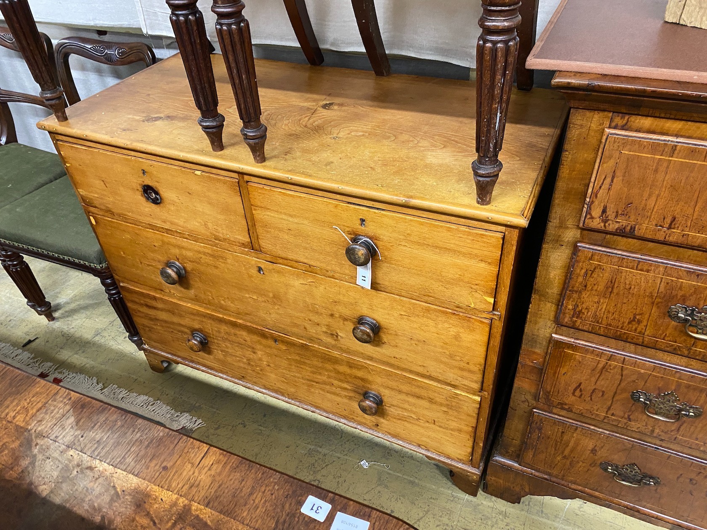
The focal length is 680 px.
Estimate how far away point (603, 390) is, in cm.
113.9
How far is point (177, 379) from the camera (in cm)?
177.0
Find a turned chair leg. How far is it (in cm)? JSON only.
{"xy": [119, 305], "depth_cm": 166.4}
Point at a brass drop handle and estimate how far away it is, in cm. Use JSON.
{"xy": [665, 406], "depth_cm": 110.4}
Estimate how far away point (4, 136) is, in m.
1.945
